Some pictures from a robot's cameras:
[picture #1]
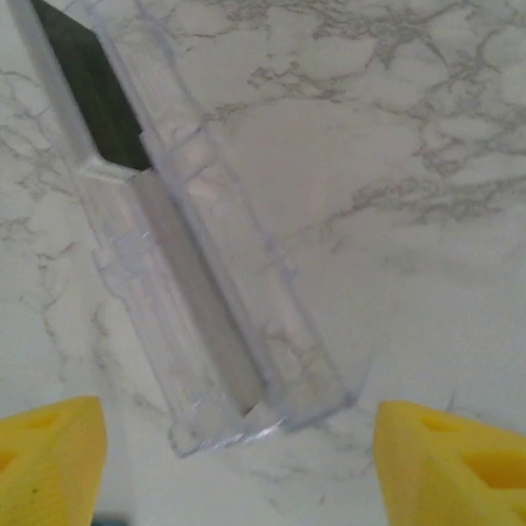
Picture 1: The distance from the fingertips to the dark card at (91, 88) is 149 mm.
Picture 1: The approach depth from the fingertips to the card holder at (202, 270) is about 74 mm.
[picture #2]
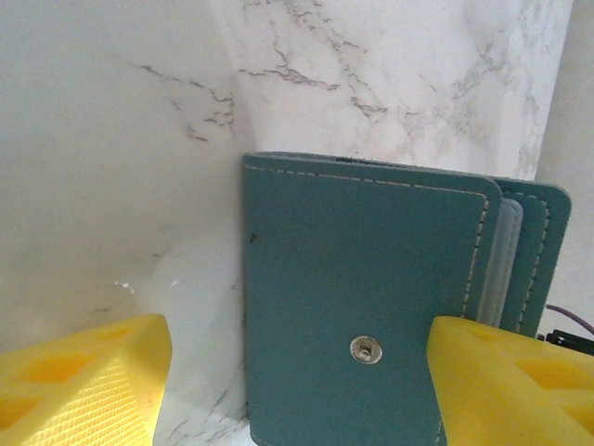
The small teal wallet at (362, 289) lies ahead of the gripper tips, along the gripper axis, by 8 mm.
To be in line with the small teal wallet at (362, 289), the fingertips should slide 17 mm right.
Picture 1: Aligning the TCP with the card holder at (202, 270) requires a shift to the left.
